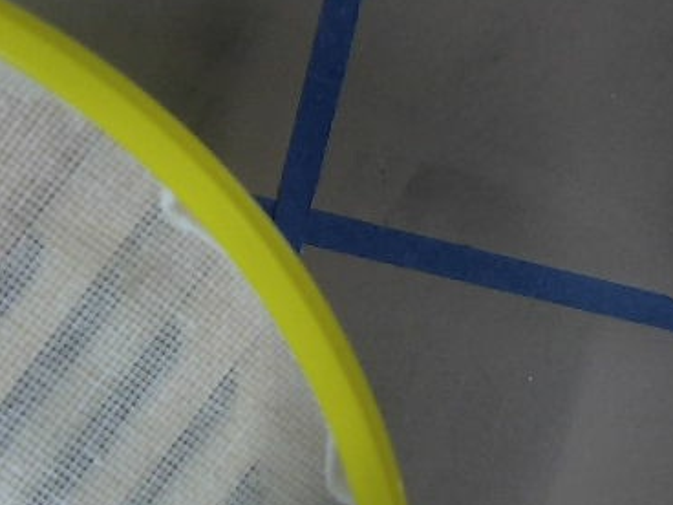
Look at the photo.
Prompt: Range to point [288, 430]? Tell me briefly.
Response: It's roughly 14.5 cm from the lens.

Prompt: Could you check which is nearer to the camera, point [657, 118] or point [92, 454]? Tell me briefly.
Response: Point [92, 454], I think.

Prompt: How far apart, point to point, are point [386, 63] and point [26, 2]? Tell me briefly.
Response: It comes to 9.5 cm.

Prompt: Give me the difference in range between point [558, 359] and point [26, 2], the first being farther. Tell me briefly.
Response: About 3.5 cm.

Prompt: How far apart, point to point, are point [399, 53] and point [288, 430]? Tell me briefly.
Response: Around 12.3 cm.

